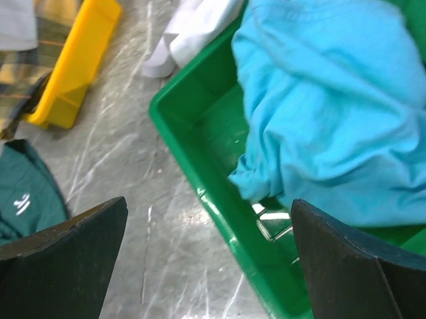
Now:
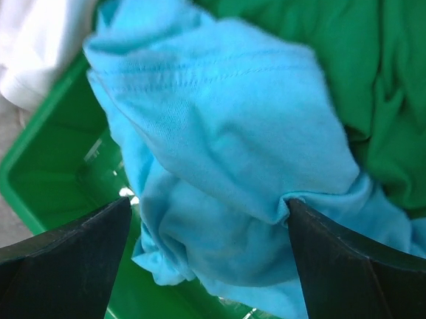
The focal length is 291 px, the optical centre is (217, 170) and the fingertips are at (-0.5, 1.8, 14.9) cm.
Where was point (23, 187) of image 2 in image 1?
[165, 115]
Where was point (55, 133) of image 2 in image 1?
[193, 84]
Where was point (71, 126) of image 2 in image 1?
[205, 82]
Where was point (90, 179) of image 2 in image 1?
[202, 131]
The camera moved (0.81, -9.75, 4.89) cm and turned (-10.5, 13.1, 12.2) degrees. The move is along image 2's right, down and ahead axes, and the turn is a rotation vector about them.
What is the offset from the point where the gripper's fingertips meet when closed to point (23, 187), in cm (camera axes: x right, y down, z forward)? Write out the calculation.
In image 1: (165, 115)
Lens distortion: small
Without the rotation = (165, 115) rotated by (10.5, -13.1, -12.2) degrees = (69, 72)
Disparity in y = 72 − 187 = -115 px
Pixels from centre = 72 − 170 = -98 px
Depth = (focal length × move down − pixels from centre × move ahead) ÷ disparity = (291 × (-9.75) − (-98) × 4.89) ÷ (-115) = (-2837.25 − (-479.22)) ÷ (-115) = -2358.03 ÷ (-115) = 20.5 cm
Right of the camera ≈ -13.9 cm
Down from the camera ≈ 1.2 cm
From the fingertips = (right, down, depth) − fingertips = (-13.9, 1.2, 20.5) − (-0.5, 1.8, 14.9) = (-13.4, -0.6, 5.6) cm
Would closing now pinch that exact spot? no
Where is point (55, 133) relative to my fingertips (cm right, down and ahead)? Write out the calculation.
In image 1: (193, 84)
Lens distortion: small
Without the rotation = (193, 84) rotated by (10.5, -13.1, -12.2) degrees = (92, 31)
Disparity in y = 31 − 133 = -102 px
Pixels from centre = 31 − 170 = -139 px
Depth = (focal length × move down − pixels from centre × move ahead) ÷ disparity = (291 × (-9.75) − (-139) × 4.89) ÷ (-102) = (-2837.25 − (-679.71)) ÷ (-102) = -2157.54 ÷ (-102) = 21.2 cm
Right of the camera ≈ -12.0 cm
Down from the camera ≈ -2.7 cm
From the fingertips = (right, down, depth) − fingertips = (-12.0, -2.7, 21.2) − (-0.5, 1.8, 14.9) = (-11.5, -4.5, 6.3) cm
Would closing now pinch that exact spot? no
